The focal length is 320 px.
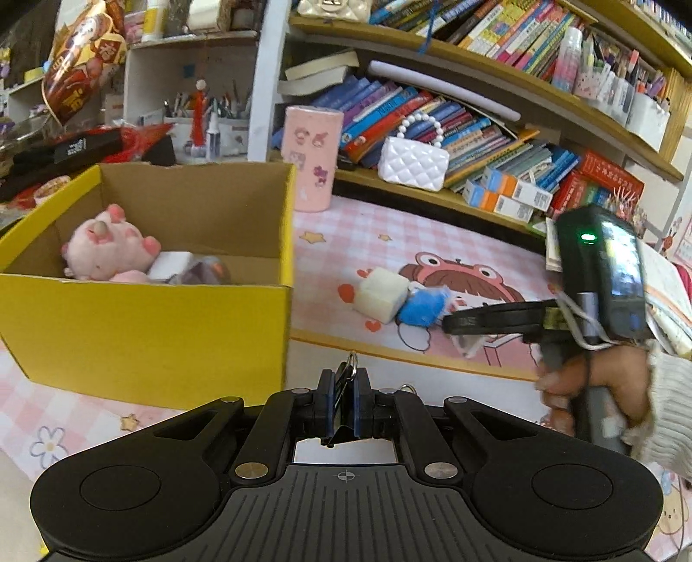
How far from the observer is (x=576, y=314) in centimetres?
14.2

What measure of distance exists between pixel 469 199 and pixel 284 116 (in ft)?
1.300

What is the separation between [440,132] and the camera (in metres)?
0.525

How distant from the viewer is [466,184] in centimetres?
58.9

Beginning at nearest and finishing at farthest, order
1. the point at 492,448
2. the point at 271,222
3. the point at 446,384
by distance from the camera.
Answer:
the point at 492,448 → the point at 446,384 → the point at 271,222

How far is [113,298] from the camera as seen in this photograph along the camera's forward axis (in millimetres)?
131

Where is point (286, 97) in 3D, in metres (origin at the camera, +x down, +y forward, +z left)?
(-0.386, 0.530, 0.118)

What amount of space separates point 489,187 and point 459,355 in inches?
15.63

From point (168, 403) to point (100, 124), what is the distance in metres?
0.981

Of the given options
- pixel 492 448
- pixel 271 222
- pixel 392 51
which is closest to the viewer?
pixel 492 448

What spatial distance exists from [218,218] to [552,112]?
2.367ft

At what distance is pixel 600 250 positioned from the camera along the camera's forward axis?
12.7cm

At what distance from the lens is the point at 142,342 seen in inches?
6.04

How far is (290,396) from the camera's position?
95mm

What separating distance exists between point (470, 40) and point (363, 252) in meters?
0.472

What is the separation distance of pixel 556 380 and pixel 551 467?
14.1 centimetres

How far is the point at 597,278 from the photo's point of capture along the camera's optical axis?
129mm

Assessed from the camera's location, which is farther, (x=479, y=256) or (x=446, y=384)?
(x=479, y=256)

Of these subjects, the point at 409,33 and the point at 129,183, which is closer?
the point at 129,183

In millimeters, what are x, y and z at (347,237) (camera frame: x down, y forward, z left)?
(-85, 451, 2)

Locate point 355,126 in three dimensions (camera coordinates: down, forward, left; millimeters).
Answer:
(-337, 573, -14)

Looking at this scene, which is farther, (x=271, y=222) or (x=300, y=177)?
(x=300, y=177)

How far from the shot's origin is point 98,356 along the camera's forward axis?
0.512 ft
